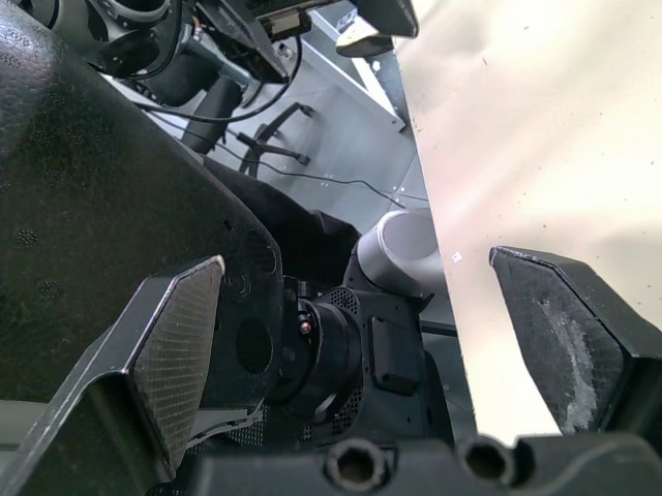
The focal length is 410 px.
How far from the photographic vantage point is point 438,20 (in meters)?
0.28

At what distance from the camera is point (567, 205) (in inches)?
6.37

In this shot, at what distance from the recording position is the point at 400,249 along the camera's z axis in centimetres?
39.5

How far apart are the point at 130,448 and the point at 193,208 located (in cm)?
16.3

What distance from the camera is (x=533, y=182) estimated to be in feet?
0.58

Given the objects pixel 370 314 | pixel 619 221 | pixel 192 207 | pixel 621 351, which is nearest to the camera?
pixel 621 351

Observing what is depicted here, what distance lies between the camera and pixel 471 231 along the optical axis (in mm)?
197

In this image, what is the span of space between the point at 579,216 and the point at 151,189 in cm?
19.0

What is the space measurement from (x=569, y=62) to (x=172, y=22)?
0.868 ft

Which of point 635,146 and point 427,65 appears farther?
point 427,65

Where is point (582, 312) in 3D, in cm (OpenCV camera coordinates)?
(4.3, 1.1, 6.9)

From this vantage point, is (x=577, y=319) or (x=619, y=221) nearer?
(x=577, y=319)

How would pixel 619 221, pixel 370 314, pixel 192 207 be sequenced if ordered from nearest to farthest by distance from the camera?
pixel 619 221 < pixel 192 207 < pixel 370 314

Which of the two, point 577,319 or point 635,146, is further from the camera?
point 635,146

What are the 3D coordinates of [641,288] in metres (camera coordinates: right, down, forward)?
(0.101, 0.013, 0.131)

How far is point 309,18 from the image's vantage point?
25.0 cm

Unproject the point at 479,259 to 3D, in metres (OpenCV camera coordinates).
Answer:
(0.068, 0.005, 0.187)

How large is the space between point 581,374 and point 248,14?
20.8 cm

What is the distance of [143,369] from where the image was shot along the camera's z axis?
2.52 inches

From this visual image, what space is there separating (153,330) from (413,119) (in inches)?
9.35

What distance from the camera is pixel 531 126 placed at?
0.19m

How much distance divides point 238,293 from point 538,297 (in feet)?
0.53

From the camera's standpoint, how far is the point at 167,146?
8.37 inches
